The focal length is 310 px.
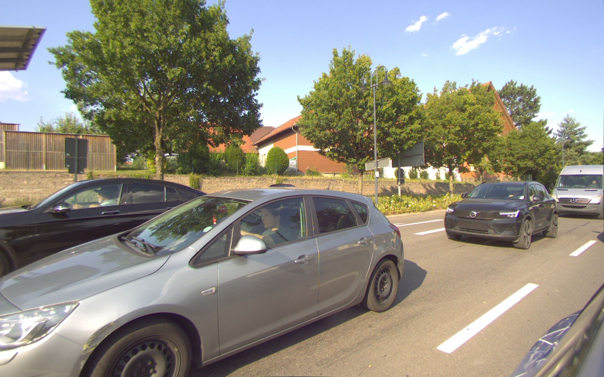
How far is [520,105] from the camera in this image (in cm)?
4345

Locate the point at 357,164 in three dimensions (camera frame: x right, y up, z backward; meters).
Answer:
(3.45, 1.16, -18.00)

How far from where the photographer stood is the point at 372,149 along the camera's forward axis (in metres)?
18.8

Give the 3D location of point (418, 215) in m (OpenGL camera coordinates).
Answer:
(5.86, -1.41, -15.13)

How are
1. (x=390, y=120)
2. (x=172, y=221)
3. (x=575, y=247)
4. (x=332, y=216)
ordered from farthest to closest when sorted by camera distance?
(x=390, y=120) > (x=575, y=247) > (x=332, y=216) > (x=172, y=221)

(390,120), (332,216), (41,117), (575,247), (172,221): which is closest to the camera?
(172,221)

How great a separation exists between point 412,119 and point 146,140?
12922mm

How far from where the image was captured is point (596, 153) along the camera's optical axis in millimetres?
43276

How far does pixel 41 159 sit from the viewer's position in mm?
21192

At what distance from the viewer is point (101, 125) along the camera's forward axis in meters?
10.2

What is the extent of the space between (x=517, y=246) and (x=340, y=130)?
10385mm

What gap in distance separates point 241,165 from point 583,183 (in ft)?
71.9

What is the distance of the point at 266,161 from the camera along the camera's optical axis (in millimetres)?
27285

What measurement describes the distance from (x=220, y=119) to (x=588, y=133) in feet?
188

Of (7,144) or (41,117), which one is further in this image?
(41,117)

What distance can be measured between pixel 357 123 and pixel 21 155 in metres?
22.1

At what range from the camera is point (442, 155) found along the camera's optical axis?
22.9m

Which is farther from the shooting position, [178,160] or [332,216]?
[178,160]

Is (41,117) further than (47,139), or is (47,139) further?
(41,117)

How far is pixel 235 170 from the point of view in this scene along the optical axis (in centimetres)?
2593

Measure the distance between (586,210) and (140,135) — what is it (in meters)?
19.3

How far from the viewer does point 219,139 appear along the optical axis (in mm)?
11964

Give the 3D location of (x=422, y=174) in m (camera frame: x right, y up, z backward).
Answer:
(14.61, 1.12, -36.69)
